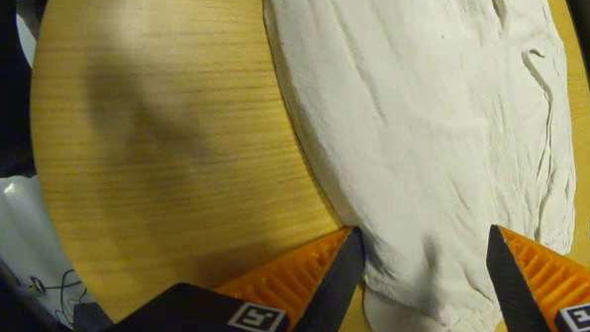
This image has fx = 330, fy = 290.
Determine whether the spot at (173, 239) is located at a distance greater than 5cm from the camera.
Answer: yes
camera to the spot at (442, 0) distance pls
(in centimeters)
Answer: Looks like 17.7cm.
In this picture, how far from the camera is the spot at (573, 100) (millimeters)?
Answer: 338mm.
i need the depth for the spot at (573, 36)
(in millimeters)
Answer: Approximately 377mm.
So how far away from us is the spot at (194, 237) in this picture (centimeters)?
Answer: Close to 12.5cm.
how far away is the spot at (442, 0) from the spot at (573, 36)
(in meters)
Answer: It's about 0.478m.
